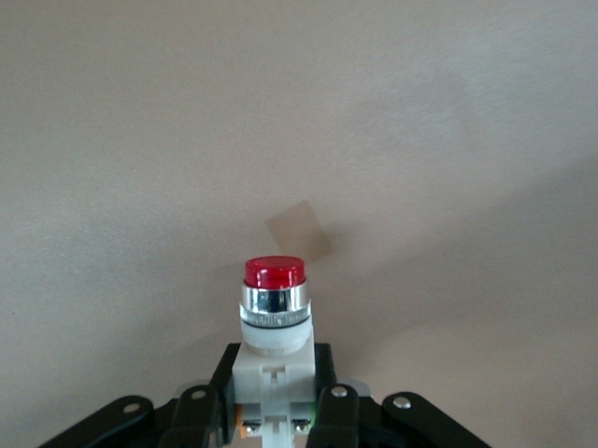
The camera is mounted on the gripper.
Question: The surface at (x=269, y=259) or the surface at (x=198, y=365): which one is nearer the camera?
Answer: It looks like the surface at (x=269, y=259) is nearer.

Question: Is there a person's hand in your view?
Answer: No, I can't see a person's hand.

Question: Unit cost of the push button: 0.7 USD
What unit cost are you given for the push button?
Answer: The push button's unit cost is 0.7 USD.

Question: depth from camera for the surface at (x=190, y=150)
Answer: About 0.174 meters from the camera.

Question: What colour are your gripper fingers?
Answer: Black.

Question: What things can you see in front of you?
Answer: A push-button switch, black gripper fingers, a small tan square and a plain pale surface.

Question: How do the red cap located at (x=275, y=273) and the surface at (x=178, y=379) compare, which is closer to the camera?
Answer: The red cap located at (x=275, y=273) is closest.

